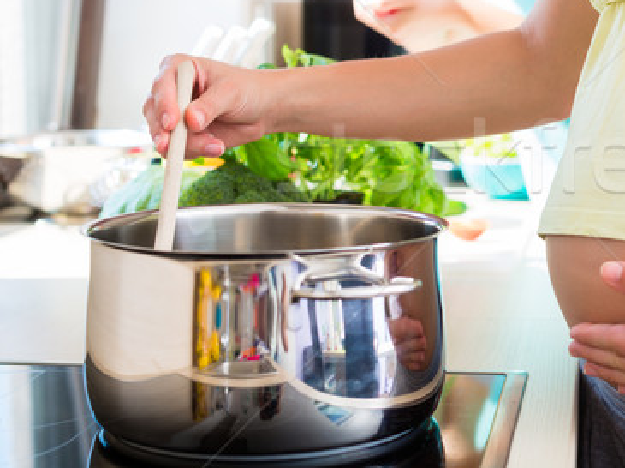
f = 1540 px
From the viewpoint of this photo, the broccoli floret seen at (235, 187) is 1.463 m away.
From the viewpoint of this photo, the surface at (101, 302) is 1.034 m away.
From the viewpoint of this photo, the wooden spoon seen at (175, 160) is 1.105 m away.
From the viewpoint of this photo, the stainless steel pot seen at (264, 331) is 1.003 m away.
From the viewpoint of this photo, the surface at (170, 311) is 1.003 m away.
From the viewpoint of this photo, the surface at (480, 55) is 1.311 m away.
